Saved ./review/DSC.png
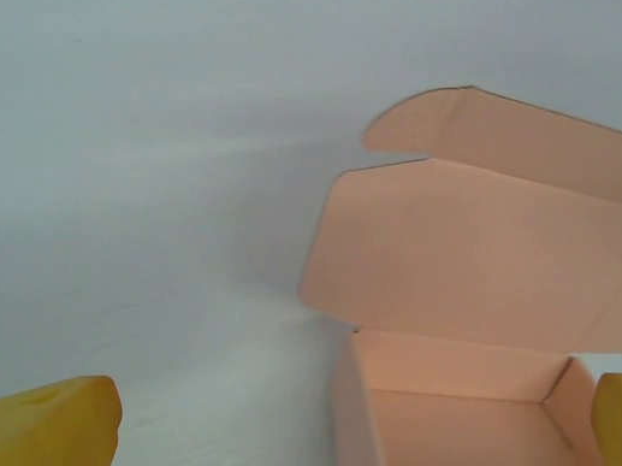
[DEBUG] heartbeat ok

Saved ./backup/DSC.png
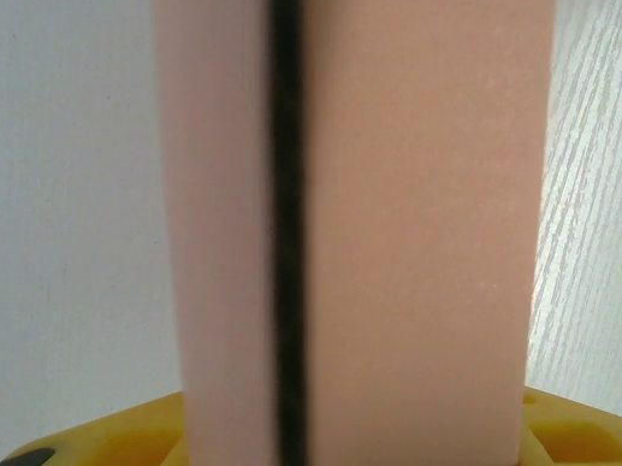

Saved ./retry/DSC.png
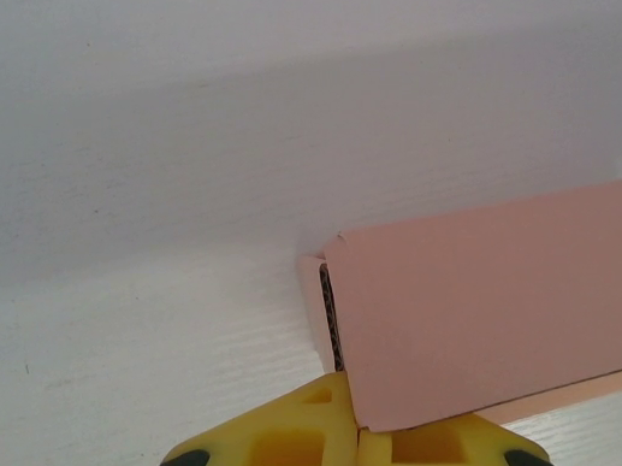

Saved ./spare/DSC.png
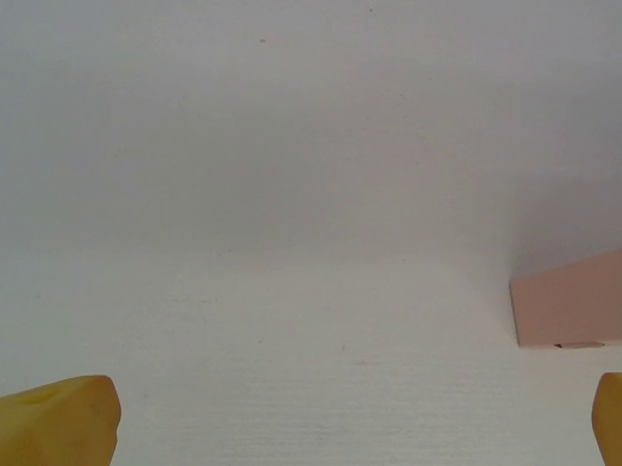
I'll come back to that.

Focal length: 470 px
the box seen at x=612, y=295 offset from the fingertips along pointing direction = 4.2 inches.
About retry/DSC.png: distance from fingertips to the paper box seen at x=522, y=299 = 1.5 inches.
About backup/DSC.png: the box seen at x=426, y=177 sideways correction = Right by 0.3 inches.
